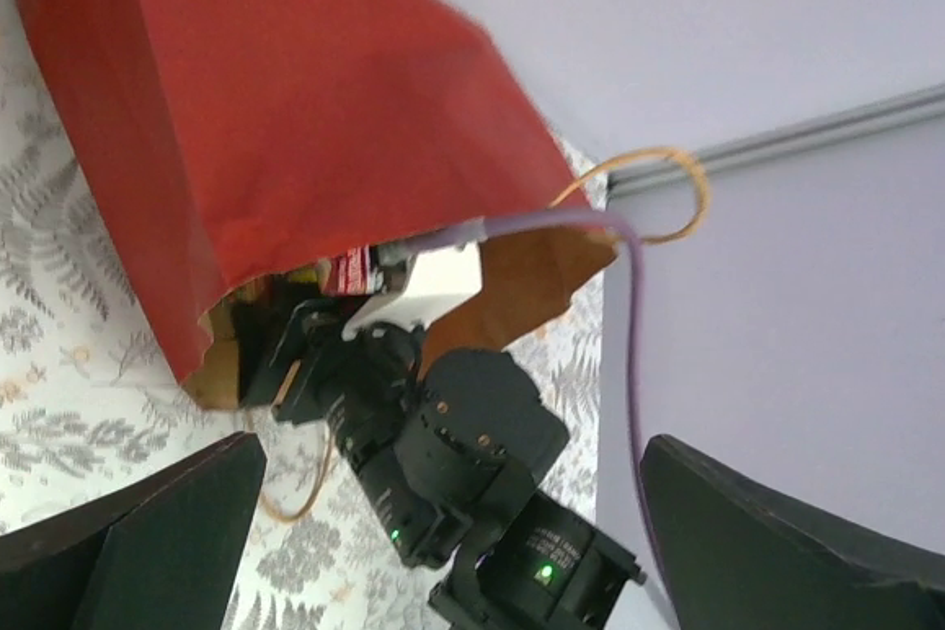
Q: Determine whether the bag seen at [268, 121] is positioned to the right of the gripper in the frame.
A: no
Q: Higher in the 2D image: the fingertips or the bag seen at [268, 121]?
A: the bag seen at [268, 121]
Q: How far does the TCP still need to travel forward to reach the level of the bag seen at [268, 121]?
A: 18 centimeters
